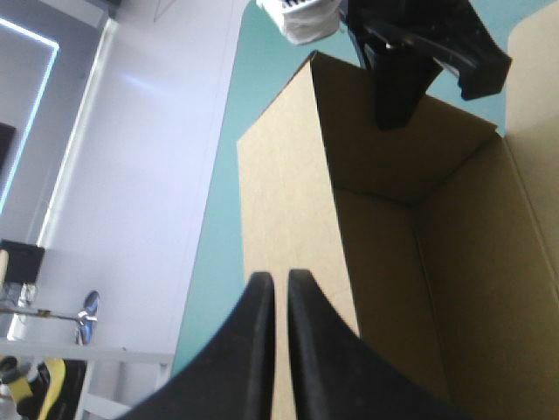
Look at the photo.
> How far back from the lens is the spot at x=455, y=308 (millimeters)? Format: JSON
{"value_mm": 350}
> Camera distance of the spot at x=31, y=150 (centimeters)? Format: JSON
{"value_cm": 396.9}
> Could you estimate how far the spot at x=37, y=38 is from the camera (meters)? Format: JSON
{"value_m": 4.077}
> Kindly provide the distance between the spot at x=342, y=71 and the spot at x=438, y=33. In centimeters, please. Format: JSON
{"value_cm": 5.9}
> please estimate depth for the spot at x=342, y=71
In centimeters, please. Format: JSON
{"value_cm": 27.0}
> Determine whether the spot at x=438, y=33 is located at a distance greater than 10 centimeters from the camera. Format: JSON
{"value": true}
